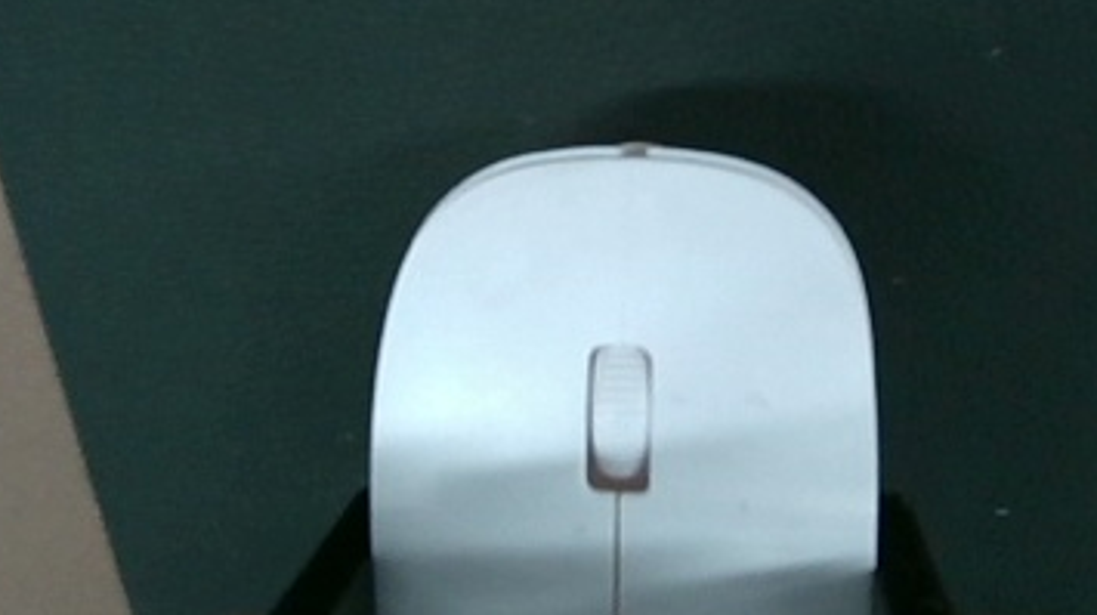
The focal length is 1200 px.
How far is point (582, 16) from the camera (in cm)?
16.6
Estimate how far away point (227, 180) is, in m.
0.174
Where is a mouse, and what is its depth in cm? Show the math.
Pixel: (622, 458)
Edge pixels: (372, 506), (876, 506)
Apparent span = 876 - 372 = 504 px
Physical span: about 5.6 cm
Depth = focal length * physical span / apparent span = 1200 * 5.6 / 504 = 13.3 cm
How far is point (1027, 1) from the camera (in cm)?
16.5
